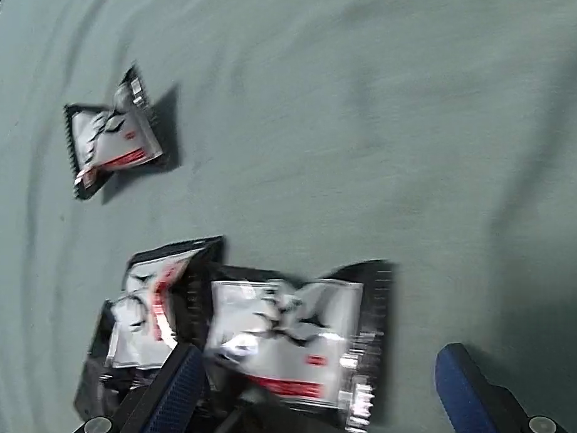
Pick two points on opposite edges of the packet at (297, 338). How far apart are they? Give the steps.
True size ≈ 6.1 cm
Edges: (210, 329), (383, 348)
Size in the image = √((383 − 210)² + (348 − 329)²) = 174 px
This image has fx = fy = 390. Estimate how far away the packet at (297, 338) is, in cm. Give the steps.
Distance from the camera = focal length × true size / size in the image = 390 × 6.1 / 174 = 13.7 cm
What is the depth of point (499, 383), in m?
0.114
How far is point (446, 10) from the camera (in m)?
0.133
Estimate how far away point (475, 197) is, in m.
0.124
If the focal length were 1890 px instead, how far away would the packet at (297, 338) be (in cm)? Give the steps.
Distance from the camera = focal length × true size / size in the image = 1890 × 6.1 / 174 = 66.3 cm
